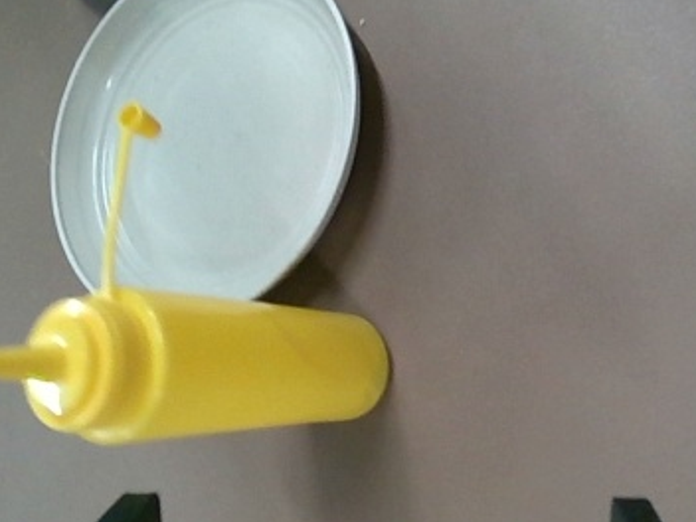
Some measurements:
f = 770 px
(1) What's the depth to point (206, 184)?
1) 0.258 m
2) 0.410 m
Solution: 2
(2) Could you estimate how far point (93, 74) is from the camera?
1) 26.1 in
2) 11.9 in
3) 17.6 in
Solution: 3
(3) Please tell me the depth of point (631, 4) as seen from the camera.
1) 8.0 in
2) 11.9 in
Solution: 2
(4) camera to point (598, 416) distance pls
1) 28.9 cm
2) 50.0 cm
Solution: 1
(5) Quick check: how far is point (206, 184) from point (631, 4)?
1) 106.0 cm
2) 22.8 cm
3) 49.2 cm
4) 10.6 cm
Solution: 2
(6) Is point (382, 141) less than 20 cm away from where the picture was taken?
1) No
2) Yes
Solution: 1
